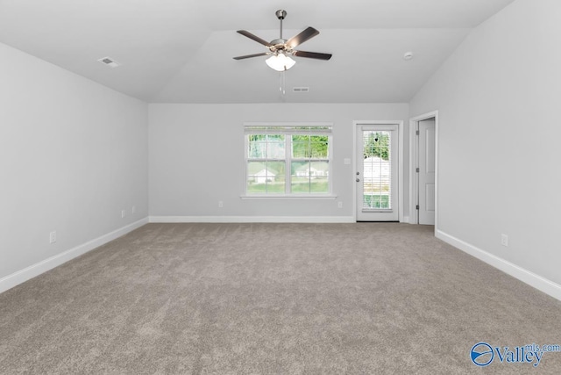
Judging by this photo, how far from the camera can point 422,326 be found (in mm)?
2051

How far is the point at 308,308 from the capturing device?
232cm

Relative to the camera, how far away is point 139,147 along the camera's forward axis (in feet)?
17.7

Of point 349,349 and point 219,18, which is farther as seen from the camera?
point 219,18

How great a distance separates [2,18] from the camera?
8.11ft

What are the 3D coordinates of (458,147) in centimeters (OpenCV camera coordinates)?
(250, -57, 405)

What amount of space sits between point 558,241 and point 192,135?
5.56 metres

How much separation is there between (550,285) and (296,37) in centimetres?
324

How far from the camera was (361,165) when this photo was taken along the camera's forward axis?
5.89 metres

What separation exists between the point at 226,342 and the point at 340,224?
418 centimetres

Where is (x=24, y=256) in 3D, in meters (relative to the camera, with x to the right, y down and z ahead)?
(-2.63, 0.70, 2.95)

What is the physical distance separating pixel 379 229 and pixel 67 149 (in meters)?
4.89

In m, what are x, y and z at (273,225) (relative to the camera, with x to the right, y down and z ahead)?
(-0.15, 0.74, 5.61)

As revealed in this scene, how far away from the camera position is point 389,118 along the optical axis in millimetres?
5781

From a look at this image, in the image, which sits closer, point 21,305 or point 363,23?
point 21,305

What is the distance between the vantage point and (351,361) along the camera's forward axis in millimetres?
1691

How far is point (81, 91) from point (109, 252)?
2149mm

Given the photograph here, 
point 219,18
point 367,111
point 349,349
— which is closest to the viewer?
point 349,349

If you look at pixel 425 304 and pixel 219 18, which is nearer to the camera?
pixel 425 304

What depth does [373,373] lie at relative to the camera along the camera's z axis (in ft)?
5.22

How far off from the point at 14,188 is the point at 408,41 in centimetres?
501

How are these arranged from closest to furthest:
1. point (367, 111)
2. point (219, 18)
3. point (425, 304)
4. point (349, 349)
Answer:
point (349, 349)
point (425, 304)
point (219, 18)
point (367, 111)

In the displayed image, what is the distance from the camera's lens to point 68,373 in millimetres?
1587
